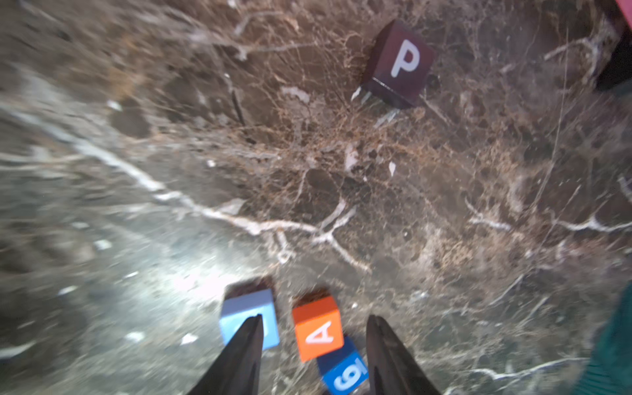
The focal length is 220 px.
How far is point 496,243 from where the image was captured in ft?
0.628

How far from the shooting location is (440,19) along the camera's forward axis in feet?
0.446

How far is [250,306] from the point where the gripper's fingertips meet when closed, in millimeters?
52

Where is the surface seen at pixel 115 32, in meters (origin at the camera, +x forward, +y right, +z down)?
(0.098, -0.088, -0.070)

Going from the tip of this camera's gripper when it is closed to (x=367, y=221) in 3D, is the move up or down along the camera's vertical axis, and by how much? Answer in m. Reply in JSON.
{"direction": "up", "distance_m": 0.039}

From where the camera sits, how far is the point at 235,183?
12.5 centimetres

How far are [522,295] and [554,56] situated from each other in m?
0.194

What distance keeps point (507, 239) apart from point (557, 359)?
7.66 inches

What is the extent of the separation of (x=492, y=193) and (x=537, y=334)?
0.180 meters

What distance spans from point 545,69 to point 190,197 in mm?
260

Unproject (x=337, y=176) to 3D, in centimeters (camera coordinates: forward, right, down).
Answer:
(14.0, 1.6, -1.5)

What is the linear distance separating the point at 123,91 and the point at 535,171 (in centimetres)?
28.7

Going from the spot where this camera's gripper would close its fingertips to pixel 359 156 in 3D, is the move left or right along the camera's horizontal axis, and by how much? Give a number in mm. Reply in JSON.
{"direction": "right", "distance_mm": 29}

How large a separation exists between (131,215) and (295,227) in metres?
0.087

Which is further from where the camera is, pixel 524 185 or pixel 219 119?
pixel 524 185

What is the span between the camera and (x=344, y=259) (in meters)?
0.155

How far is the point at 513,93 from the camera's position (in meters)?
0.162

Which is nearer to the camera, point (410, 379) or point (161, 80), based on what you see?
point (410, 379)

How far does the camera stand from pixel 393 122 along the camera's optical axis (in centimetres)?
14.2

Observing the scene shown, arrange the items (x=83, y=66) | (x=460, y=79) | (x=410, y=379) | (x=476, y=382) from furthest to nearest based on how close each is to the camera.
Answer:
(x=476, y=382) → (x=460, y=79) → (x=83, y=66) → (x=410, y=379)

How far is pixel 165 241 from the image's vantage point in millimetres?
122

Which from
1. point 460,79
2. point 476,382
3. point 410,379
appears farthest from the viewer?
point 476,382

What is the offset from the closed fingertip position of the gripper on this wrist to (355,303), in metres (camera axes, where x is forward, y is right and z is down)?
(0.070, 0.031, 0.019)

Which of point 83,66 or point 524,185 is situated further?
point 524,185

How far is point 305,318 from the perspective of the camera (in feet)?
0.463

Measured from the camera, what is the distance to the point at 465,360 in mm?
214

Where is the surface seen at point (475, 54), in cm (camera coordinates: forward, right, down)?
(14.7, 10.7, -9.1)
